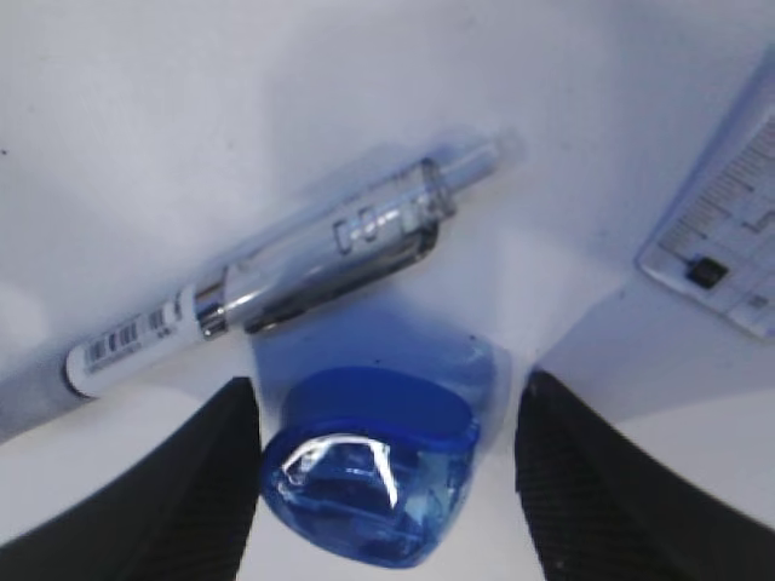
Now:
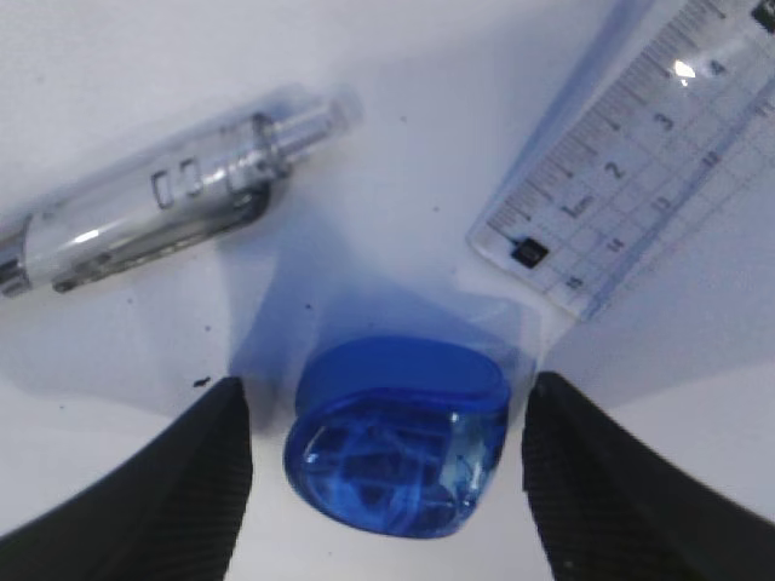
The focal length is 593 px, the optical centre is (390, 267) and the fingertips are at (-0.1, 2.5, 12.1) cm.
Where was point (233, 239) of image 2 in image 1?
[407, 274]
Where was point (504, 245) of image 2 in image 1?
[677, 266]
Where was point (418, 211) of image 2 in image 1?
[581, 237]
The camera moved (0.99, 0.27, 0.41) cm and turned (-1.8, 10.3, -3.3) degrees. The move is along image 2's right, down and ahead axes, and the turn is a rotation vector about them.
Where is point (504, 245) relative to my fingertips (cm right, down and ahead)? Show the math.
Same point in image 1: (677, 266)
Lens distortion: small
With the camera's turn undone = (677, 266) rotated by (1.8, -10.3, 3.3) degrees = (555, 261)
Parallax in x = 555 − 504 = 51 px
Pixels from centre = 555 − 390 = 165 px
Depth = (focal length × move right − pixels from centre × move ahead) / parallax = (593 × 0.99 − 165 × 0.41) / 51 = (587.07 − 67.65) / 51 = 519.42 / 51 = 10.2 cm
Right of the camera = (x − centre x) × depth / focal length = (504 − 390) × 10.2 / 593 = 2.0 cm
Down from the camera = (y − centre y) × depth / focal length = (245 − 267) × 10.2 / 593 = -0.4 cm
Offset = (right, down, depth) − fingertips = (2.0, -0.4, 10.2) − (-0.1, 2.5, 12.1) = (2.1, -2.9, -1.9) cm
Between the fingers? no
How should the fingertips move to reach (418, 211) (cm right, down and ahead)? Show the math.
Same point in image 1: (581, 237)
Lens distortion: small
With the camera's turn undone = (581, 237) rotated by (1.8, -10.3, 3.3) degrees = (471, 227)
Parallax in x = 471 − 418 = 53 px
Pixels from centre = 471 − 390 = 81 px
Depth = (focal length × move right − pixels from centre × move ahead) / parallax = (593 × 0.99 − 81 × 0.41) / 53 = (587.07 − 33.21) / 53 = 553.86 / 53 = 10.5 cm
Right of the camera = (x − centre x) × depth / focal length = (418 − 390) × 10.5 / 593 = 0.5 cm
Down from the camera = (y − centre y) × depth / focal length = (211 − 267) × 10.5 / 593 = -1.0 cm
Offset = (right, down, depth) − fingertips = (0.5, -1.0, 10.5) − (-0.1, 2.5, 12.1) = (0.6, -3.5, -1.6) cm
Between the fingers? no
